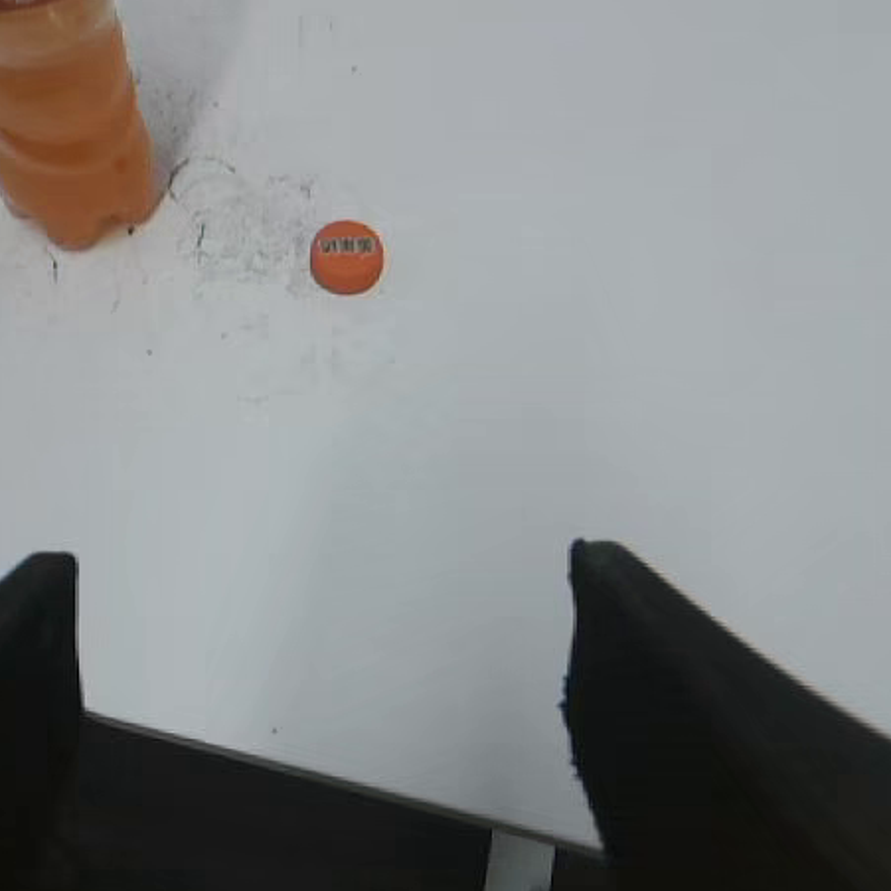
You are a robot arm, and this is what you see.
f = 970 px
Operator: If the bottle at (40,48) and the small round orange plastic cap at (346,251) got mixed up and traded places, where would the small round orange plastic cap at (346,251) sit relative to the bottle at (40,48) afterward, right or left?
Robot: left
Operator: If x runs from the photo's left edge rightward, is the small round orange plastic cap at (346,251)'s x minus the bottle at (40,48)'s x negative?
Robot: no
